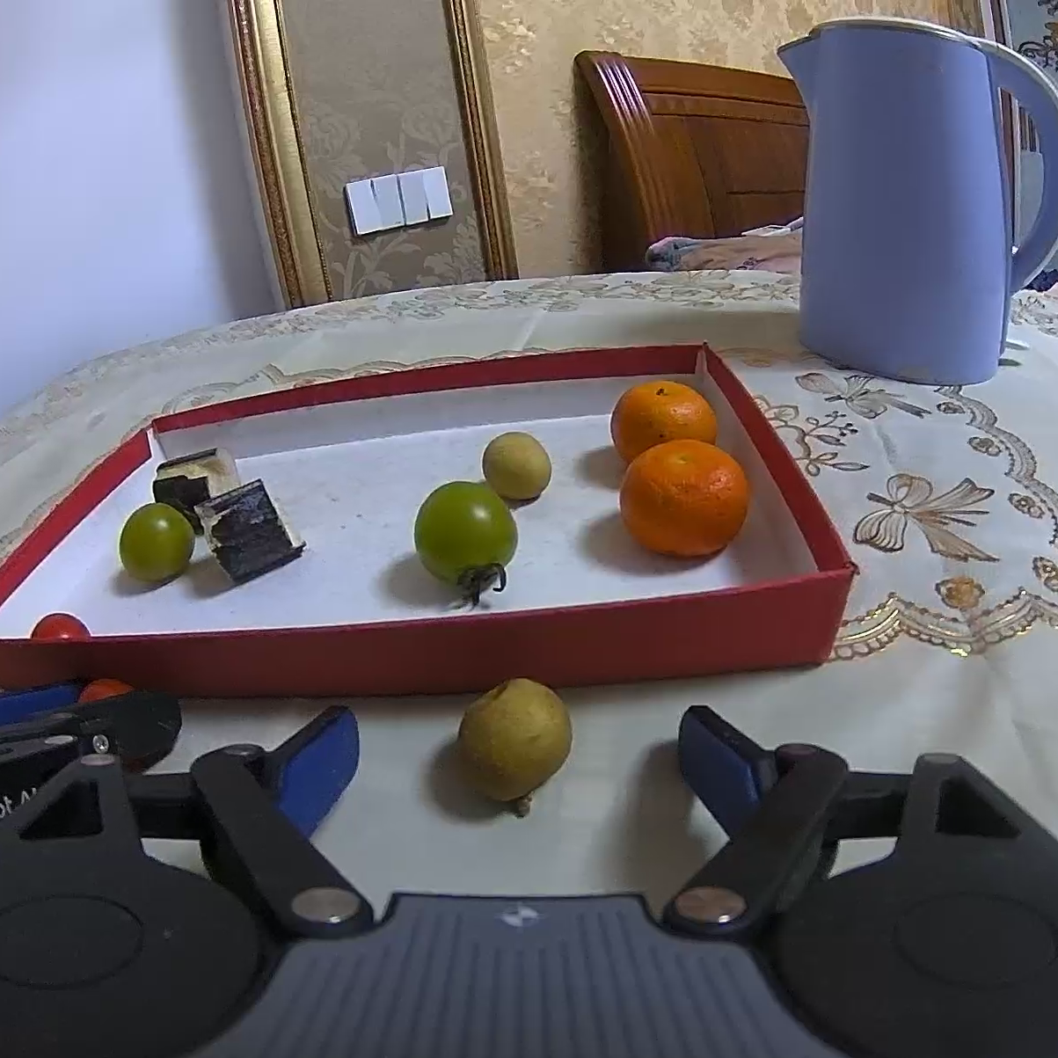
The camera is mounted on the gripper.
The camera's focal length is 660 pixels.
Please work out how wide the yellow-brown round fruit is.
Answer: 1.0 inches
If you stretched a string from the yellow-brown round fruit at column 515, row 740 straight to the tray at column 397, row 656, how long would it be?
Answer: 1.7 inches
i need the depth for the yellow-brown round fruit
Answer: 5.7 inches
